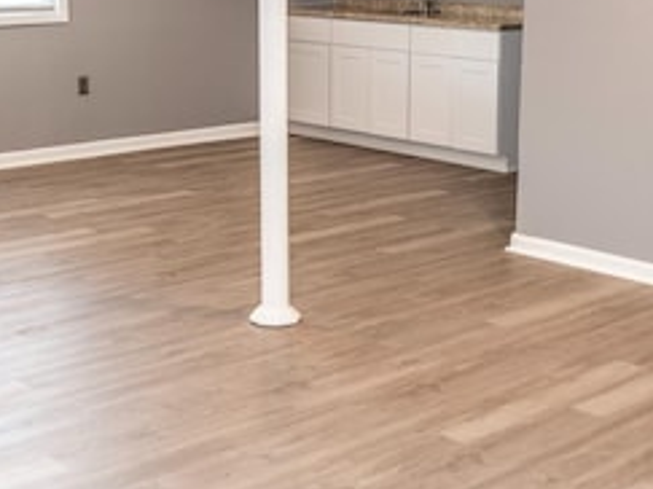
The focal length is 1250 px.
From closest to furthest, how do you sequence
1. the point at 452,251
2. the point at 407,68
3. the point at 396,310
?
the point at 396,310 → the point at 452,251 → the point at 407,68

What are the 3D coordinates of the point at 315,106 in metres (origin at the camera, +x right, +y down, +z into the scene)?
(-0.07, -0.95, 8.57)

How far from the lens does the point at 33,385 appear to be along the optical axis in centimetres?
412

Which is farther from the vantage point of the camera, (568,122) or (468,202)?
(468,202)

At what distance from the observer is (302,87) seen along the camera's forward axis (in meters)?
8.64

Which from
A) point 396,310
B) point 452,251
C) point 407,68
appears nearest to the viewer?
point 396,310

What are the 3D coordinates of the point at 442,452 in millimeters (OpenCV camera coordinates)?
(332, 592, 3577)

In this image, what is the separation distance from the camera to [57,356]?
14.4ft

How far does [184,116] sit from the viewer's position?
850 centimetres

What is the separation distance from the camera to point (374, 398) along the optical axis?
399cm

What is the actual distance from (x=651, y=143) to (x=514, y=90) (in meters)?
2.32

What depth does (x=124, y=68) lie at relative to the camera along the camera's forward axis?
815cm

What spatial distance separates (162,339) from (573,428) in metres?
1.57

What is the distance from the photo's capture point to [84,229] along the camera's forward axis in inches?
243

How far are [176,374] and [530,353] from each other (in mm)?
1238

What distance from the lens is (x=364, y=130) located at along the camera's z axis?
8238mm

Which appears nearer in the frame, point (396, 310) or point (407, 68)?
point (396, 310)

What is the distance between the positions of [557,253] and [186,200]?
2.17 m

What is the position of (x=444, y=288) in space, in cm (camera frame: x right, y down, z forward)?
(50, 18, 520)

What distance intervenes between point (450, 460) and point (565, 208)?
2.33 meters

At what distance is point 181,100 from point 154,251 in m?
2.87

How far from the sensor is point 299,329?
467 centimetres

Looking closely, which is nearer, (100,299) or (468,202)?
(100,299)
